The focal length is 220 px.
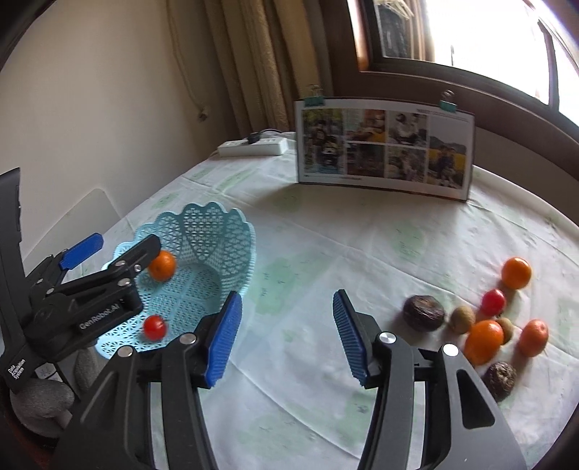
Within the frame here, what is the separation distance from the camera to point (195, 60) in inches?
23.36

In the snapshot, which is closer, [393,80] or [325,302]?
[325,302]

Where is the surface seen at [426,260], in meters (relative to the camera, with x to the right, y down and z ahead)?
(0.157, 0.024, 0.216)

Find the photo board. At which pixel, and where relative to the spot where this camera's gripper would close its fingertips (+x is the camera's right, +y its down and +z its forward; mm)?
(384, 148), offset (145, -173, 166)

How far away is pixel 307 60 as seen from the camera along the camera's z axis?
56.2 centimetres

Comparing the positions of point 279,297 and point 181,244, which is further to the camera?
point 181,244

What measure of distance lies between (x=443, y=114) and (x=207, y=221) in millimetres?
373

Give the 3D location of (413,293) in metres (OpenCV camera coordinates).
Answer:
(0.125, 0.054, 0.192)

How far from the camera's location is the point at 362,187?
0.336 metres

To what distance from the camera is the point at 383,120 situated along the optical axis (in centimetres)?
27.6

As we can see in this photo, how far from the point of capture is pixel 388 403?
0.146 ft

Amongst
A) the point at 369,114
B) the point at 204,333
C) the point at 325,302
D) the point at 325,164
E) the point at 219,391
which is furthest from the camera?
the point at 325,164

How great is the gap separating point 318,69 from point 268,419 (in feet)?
2.923

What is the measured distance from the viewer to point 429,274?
0.202 m

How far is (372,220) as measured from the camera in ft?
0.914

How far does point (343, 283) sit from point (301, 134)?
9.70 inches

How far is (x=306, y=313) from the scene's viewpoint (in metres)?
0.201

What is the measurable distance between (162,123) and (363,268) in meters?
0.814
